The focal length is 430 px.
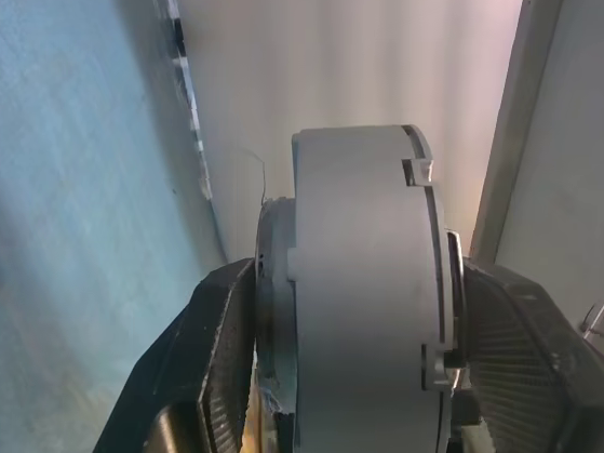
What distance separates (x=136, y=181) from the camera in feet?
1.029

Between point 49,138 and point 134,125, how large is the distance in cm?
14.3

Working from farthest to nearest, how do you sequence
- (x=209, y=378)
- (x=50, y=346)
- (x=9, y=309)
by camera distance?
(x=50, y=346) → (x=9, y=309) → (x=209, y=378)

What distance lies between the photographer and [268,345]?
93 millimetres

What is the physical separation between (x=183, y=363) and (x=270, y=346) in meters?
0.030

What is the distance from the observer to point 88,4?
0.273m

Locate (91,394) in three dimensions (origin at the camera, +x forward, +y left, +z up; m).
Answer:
(0.194, 0.098, -0.079)

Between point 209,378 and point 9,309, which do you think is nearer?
point 209,378

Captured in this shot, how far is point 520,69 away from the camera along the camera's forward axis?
0.531 meters

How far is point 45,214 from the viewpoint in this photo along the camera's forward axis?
7.14 inches

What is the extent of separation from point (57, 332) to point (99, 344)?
4.0cm

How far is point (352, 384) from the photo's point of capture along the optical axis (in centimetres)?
8.3

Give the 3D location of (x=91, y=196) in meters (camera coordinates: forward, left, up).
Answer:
(0.231, 0.115, 0.016)

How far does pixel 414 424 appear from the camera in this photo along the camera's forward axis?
8.5 centimetres

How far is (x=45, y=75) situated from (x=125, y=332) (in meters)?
0.143

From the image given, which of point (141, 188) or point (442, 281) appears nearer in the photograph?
point (442, 281)

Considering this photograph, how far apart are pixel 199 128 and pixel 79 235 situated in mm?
458

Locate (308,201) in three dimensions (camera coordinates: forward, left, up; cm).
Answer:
(9.4, -0.2, 0.5)

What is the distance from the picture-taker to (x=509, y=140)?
57.9 centimetres

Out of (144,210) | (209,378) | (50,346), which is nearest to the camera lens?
(209,378)

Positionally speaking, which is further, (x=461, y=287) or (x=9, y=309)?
(x=9, y=309)

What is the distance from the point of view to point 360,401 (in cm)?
8.4

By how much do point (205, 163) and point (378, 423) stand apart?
623 mm
